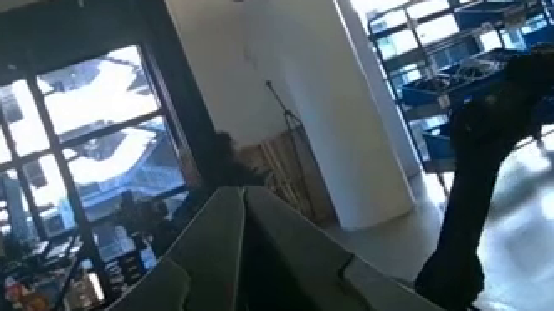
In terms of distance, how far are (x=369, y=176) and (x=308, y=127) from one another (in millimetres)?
644

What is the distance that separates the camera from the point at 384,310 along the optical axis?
0.210 ft

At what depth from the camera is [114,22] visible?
15.309ft

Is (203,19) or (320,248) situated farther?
(203,19)

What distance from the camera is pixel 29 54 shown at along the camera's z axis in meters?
4.373

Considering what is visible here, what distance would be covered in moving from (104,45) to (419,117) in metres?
2.856

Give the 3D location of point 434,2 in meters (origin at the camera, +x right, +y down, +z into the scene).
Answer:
(1.466, -1.451, 5.247)

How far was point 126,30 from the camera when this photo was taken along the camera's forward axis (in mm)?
4692

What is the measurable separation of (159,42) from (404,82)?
4.593 metres

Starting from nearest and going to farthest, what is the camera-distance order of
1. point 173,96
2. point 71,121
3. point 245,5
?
1. point 173,96
2. point 71,121
3. point 245,5

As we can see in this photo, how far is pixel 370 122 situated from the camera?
15.302 ft

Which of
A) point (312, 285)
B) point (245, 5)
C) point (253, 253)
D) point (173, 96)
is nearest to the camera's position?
point (312, 285)

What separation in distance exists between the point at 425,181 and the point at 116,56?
293.5 cm

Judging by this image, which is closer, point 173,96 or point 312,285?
point 312,285

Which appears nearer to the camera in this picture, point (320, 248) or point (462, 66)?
point (320, 248)

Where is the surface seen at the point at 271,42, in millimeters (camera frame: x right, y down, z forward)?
(-52, -1020, 4865)

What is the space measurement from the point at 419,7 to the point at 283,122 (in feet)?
5.622

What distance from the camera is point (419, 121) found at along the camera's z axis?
4.984 meters

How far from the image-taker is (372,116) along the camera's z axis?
4.658m

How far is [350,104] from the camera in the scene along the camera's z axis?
4.692 m

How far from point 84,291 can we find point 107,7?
333.7 centimetres

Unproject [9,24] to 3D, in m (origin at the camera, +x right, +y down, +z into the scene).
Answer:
(-2.315, -1.132, 4.354)

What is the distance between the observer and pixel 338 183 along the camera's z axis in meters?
4.759
